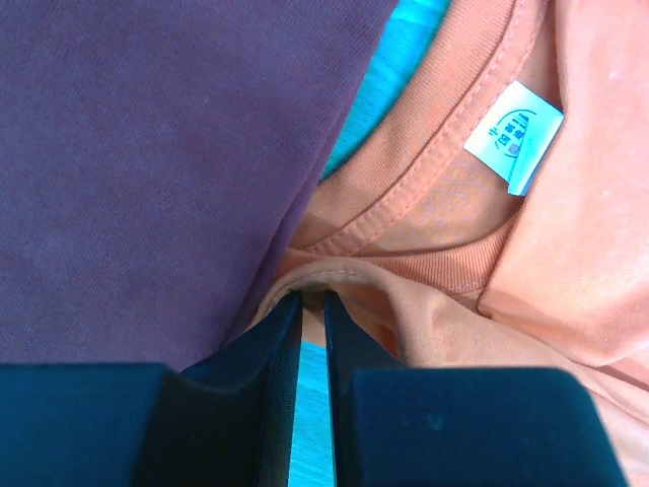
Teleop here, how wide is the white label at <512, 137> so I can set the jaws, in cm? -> 2.2 cm.
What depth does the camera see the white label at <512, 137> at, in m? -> 0.128 m.
